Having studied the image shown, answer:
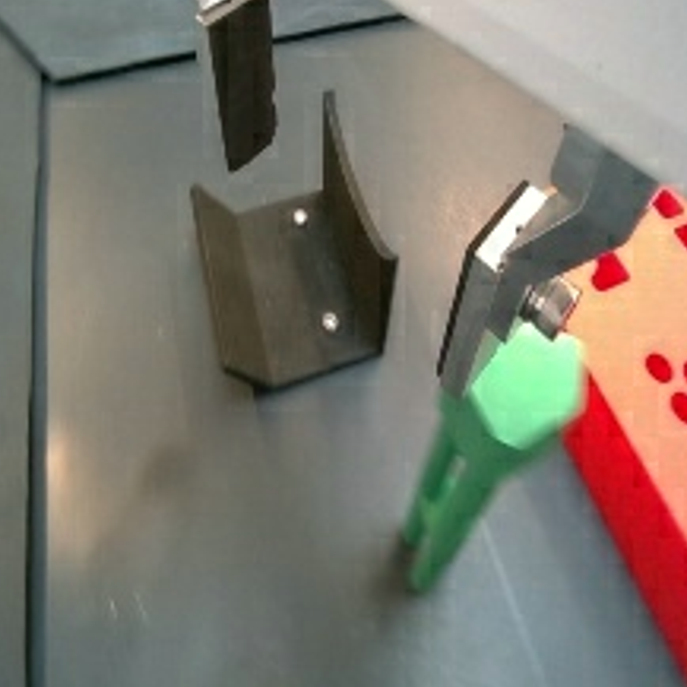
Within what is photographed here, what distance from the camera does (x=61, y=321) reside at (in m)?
0.333

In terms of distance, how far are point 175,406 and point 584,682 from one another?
0.256m

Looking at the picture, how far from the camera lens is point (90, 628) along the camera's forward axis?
9.99 inches

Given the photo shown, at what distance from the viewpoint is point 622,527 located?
0.279m

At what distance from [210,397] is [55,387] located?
102 millimetres

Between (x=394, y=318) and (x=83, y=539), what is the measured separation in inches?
8.66

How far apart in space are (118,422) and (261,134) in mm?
208

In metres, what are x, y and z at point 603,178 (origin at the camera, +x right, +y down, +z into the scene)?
(0.044, -0.021, 0.085)

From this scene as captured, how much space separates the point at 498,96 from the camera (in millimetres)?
460

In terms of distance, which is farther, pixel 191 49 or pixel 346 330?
pixel 191 49

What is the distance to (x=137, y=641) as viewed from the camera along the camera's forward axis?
25.3 centimetres

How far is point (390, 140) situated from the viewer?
0.427m

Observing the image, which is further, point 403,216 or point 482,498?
point 403,216

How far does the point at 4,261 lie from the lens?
0.325 meters

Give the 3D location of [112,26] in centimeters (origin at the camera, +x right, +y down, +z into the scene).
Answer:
(-21.4, -22.1, 44.2)

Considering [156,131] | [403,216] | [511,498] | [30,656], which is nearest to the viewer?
[30,656]

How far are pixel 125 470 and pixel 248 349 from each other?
3.61 inches

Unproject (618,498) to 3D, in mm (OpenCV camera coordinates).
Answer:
(151, 64, 277)

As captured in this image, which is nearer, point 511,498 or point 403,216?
point 511,498

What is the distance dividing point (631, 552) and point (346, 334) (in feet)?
0.618

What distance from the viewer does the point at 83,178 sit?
391 millimetres

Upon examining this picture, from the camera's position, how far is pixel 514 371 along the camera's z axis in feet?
0.511

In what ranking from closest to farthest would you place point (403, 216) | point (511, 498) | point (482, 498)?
point (482, 498) < point (511, 498) < point (403, 216)
